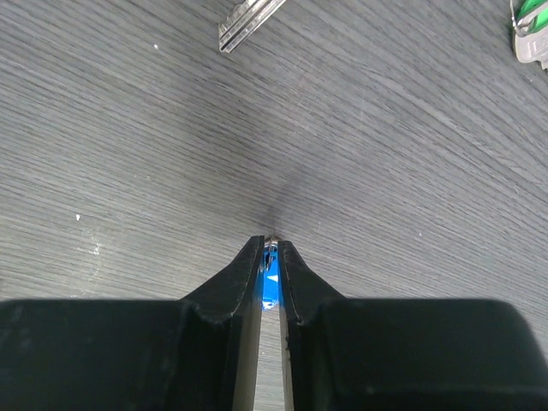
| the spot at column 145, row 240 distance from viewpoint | 15 centimeters. |
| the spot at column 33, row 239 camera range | 14 centimeters. |
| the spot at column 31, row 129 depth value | 11 centimeters. |
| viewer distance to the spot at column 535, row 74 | 13 centimeters. |
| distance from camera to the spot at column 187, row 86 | 11 centimeters. |
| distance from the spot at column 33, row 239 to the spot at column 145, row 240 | 5 centimeters. |
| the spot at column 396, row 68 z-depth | 12 centimeters. |
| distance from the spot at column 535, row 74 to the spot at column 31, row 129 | 18 centimeters. |
